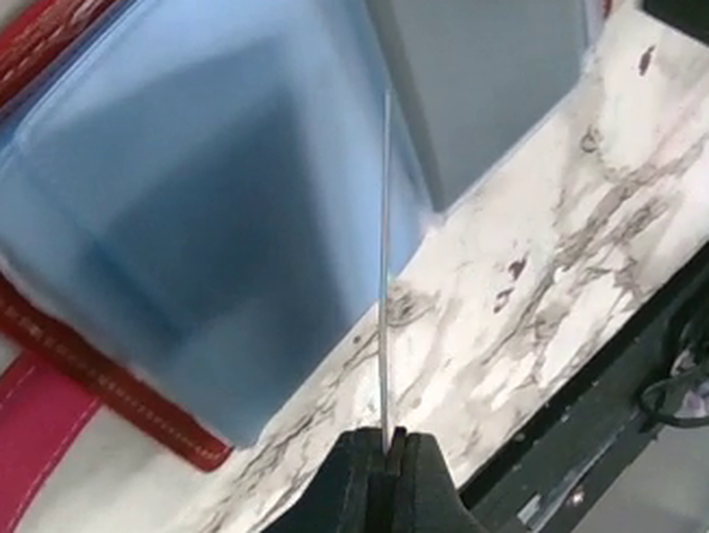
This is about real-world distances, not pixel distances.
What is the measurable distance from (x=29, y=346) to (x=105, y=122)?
0.130 feet

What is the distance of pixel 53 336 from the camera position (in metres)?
0.142

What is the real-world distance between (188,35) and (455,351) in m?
0.158

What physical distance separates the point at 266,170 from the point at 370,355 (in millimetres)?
87

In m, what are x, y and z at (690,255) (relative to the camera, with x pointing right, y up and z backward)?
(0.166, 0.006, -0.410)

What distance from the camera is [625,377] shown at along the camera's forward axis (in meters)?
0.423

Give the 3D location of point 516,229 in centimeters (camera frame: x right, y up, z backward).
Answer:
(5.0, 1.1, -26.0)

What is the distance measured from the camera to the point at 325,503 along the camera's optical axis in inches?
4.13

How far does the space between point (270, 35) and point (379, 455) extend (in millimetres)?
70

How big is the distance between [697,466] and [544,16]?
604mm

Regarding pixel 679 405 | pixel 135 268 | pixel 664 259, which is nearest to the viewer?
pixel 135 268

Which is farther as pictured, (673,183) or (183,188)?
(673,183)

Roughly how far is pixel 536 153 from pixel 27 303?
6.21 inches

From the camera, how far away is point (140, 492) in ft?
0.601

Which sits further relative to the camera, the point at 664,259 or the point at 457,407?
the point at 664,259

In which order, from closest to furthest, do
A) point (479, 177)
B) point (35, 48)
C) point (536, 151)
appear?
point (35, 48) → point (479, 177) → point (536, 151)

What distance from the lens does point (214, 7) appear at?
13.3 centimetres

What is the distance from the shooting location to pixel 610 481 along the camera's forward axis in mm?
485

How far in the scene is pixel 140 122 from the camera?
0.430 ft

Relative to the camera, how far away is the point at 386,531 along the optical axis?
0.097 m

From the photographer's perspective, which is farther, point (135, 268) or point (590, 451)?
point (590, 451)

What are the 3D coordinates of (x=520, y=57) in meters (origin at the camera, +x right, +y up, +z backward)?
(0.037, 0.046, -0.192)

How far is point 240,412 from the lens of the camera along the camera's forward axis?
7.08 inches
